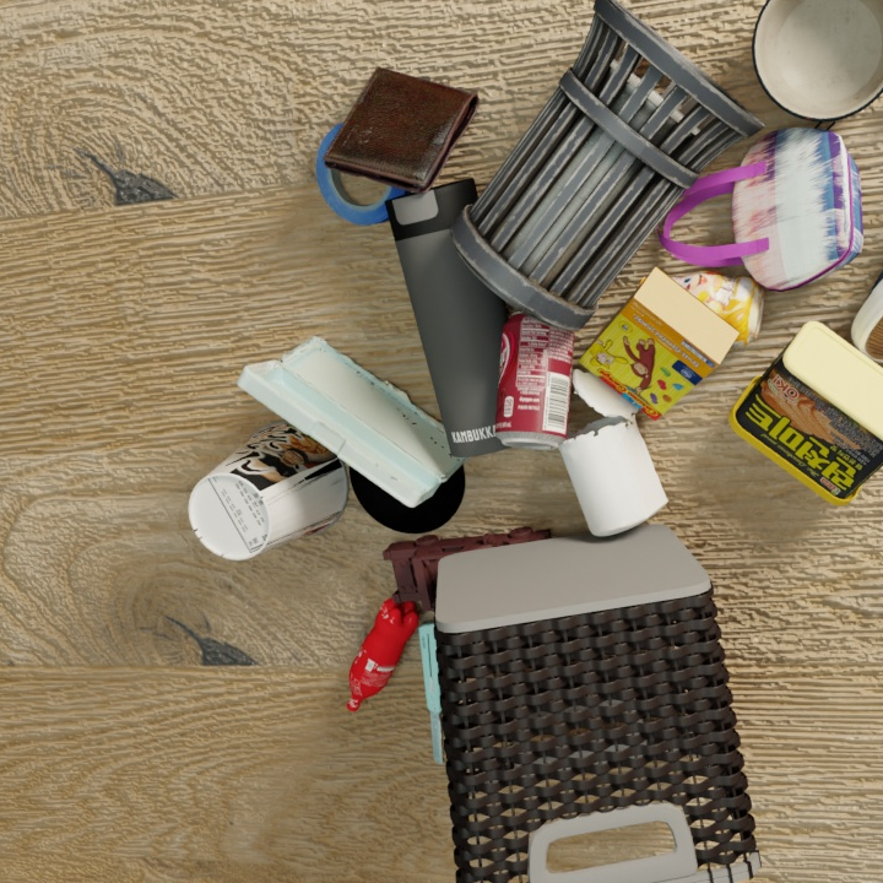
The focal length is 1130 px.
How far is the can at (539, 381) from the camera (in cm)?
98.6
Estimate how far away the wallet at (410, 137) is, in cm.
98.1
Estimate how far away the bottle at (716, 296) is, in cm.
98.1
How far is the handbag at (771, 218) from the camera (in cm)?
94.7
